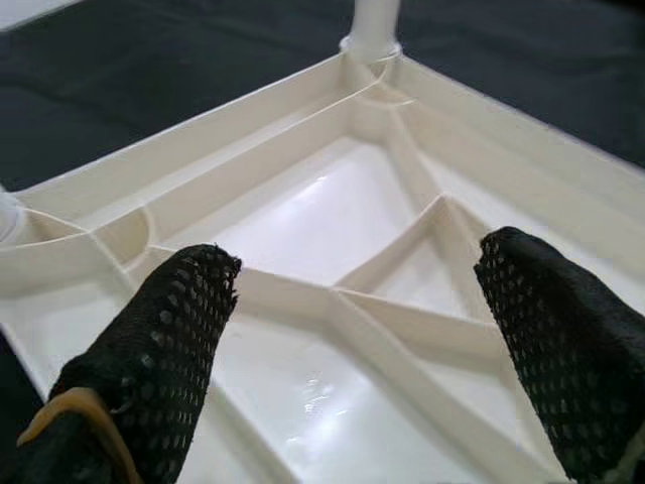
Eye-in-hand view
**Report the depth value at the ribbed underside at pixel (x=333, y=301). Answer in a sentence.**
It's 19.1 centimetres away.

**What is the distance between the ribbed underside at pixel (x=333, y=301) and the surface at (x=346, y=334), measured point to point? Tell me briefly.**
Close to 1.7 centimetres.

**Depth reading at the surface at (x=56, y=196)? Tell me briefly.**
Looks like 21.2 centimetres.

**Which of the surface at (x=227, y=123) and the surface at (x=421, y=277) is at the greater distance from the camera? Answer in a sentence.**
That's the surface at (x=227, y=123).

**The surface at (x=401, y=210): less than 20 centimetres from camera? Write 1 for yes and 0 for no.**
0

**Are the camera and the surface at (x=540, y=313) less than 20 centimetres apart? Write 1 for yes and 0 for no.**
1

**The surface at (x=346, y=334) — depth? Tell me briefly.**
19.3 centimetres, roughly.

